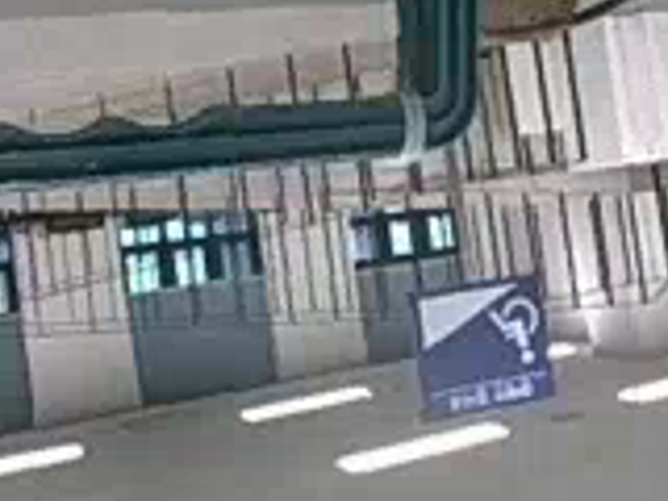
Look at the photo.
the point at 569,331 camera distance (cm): 770
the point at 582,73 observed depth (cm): 527
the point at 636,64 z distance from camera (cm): 519
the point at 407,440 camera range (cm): 619
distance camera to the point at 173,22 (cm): 374
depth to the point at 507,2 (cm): 177
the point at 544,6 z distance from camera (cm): 180
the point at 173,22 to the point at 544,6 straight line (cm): 228
